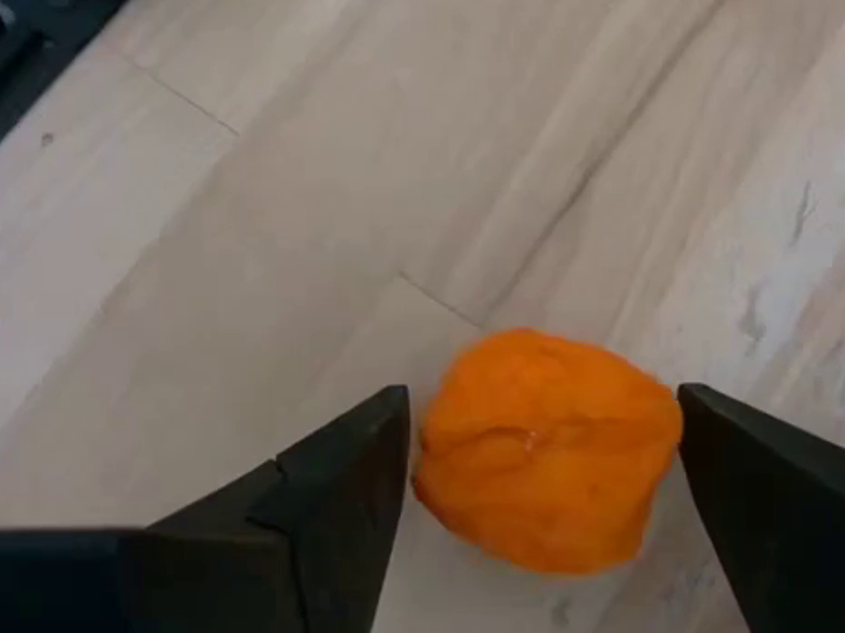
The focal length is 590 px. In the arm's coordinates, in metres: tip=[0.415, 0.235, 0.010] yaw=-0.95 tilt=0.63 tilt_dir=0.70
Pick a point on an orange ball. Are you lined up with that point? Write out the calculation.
Orange ball: pixel (542, 447)
Going straight down, the gripper lands at: (541, 407)
Offset right in the picture ≈ -0.001 m
Offset up in the picture ≈ -0.008 m
Picture right, in the arm's axes = (cos(yaw), sin(yaw)) = (cos(-0.95), sin(-0.95)) = (0.582, -0.813)
Picture up, in the arm's axes = (-sin(yaw), cos(yaw)) = (0.813, 0.582)
Move = offset right · picture right + offset up · picture up = -0.001 · (0.582, -0.813) + (-0.008) · (0.813, 0.582) = (-0.007, -0.004) m
Target = tip + move = (0.415, 0.235) + (-0.007, -0.004) = (0.408, 0.231) m
Distance to move = √((-0.007)² + (-0.004)²) = 0.008 m
Lined up (within 0.02 m)? 0.008 < 0.02, so yes
